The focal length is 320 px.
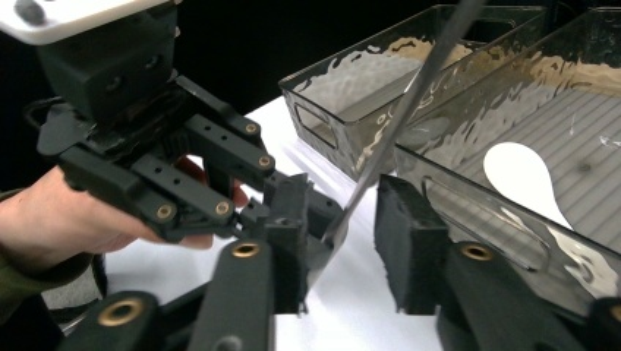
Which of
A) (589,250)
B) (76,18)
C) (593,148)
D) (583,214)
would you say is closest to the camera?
(76,18)

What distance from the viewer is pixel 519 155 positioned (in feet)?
0.83

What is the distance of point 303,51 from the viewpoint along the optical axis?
2.737 ft

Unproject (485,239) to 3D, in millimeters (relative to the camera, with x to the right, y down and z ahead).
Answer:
(110, 40, 199)

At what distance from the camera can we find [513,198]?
9.32 inches

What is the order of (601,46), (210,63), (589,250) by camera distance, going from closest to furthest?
(589,250) → (601,46) → (210,63)

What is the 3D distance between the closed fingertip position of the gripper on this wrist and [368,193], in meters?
0.20

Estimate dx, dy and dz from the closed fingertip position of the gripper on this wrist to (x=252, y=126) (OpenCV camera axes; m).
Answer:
(-0.039, -0.033, 0.058)

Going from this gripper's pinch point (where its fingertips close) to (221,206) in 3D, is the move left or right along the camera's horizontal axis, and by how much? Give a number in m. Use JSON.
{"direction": "left", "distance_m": 0.047}

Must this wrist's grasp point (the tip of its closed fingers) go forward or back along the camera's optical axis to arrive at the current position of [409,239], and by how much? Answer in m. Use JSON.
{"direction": "back", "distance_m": 0.045}

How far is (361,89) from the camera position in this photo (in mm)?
439

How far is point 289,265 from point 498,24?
432mm

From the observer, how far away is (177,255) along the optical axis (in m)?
0.32

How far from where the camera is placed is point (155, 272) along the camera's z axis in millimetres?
311

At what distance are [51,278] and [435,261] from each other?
0.26m

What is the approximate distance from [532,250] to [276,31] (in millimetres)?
752

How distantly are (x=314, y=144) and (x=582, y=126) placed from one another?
25.9 cm

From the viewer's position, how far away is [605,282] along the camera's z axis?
5.56 inches

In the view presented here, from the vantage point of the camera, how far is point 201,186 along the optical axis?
14.3 centimetres

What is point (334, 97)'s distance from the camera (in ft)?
1.39

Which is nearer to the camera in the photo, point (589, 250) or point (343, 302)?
point (589, 250)

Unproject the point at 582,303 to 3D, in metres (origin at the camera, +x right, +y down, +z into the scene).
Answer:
(0.136, 0.064, 0.159)

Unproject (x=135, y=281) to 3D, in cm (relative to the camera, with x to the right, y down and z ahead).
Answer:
(-17.1, 10.4, 31.0)

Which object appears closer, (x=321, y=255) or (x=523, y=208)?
(x=321, y=255)

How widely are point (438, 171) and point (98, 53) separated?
184 mm

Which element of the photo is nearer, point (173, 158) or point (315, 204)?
point (315, 204)

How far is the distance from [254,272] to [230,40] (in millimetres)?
763
